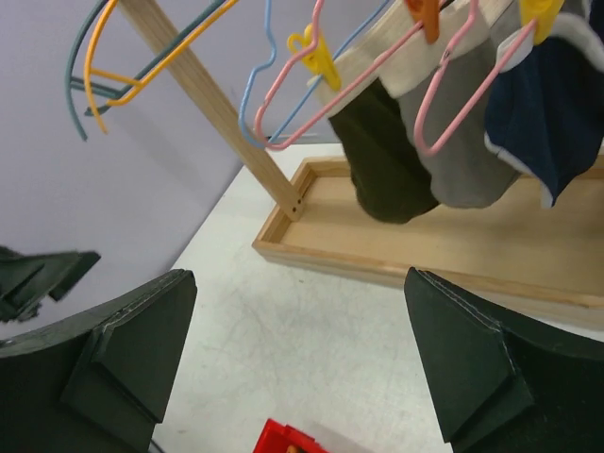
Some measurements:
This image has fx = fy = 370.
1. If a tool sweeps the orange clip at [427, 14] leftward in the camera image, does the orange clip at [427, 14] get closer to the yellow clip at [319, 61]?
yes
2. If you nudge a selection box from the orange clip at [427, 14] to the yellow clip at [319, 61] on this image using arrow keys, do you press right or left?
left
